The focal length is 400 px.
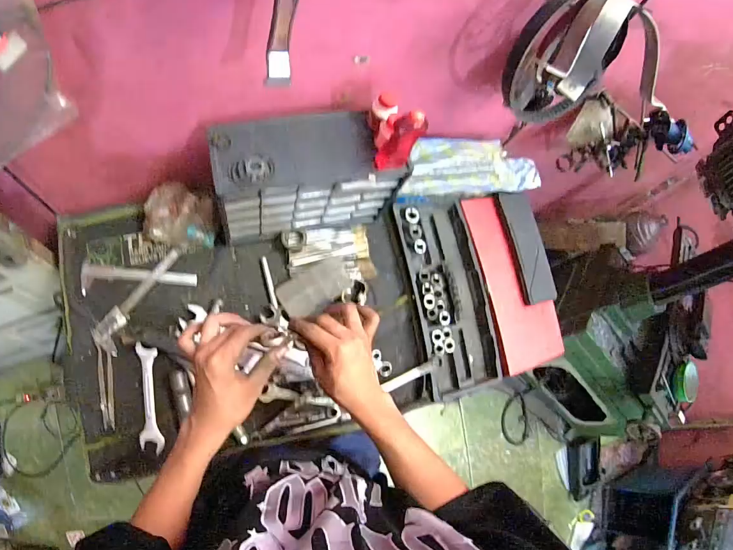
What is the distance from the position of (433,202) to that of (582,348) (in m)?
0.805

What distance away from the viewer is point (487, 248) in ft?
2.685

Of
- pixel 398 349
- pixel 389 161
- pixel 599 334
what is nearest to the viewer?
pixel 389 161

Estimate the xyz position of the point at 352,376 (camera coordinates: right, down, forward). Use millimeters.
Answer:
(-14, 122, 469)

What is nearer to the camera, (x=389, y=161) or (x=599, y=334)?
(x=389, y=161)

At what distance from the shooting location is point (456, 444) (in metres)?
1.465

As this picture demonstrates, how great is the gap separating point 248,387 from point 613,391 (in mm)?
1345

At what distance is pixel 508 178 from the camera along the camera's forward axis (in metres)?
0.813

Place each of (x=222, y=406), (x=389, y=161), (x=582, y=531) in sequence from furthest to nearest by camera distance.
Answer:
(x=582, y=531)
(x=389, y=161)
(x=222, y=406)

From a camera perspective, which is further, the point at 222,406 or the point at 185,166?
the point at 185,166

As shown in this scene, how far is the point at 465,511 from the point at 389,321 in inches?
15.74

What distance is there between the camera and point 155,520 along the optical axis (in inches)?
12.98

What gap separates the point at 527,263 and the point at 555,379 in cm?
98.8

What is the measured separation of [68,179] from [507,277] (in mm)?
866

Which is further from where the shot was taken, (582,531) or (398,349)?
(582,531)

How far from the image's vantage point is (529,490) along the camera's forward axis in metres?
1.483

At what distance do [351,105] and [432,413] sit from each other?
1204 mm

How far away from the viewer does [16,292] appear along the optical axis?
0.611 metres

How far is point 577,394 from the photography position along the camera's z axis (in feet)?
4.870

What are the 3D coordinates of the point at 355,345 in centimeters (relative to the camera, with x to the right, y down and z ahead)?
(-1.2, 8.5, 47.9)

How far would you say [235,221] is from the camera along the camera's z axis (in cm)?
60.0

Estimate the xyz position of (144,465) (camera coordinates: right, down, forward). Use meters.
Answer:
(-0.365, 0.333, 0.541)

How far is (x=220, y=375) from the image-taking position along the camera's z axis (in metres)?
0.380
